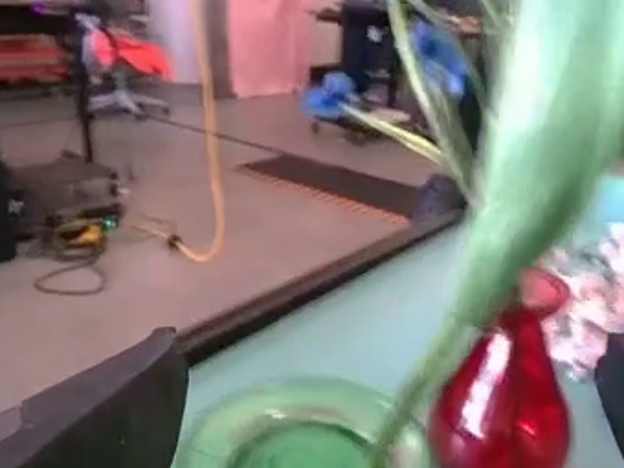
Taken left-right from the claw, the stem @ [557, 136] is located 2 cm to the right.
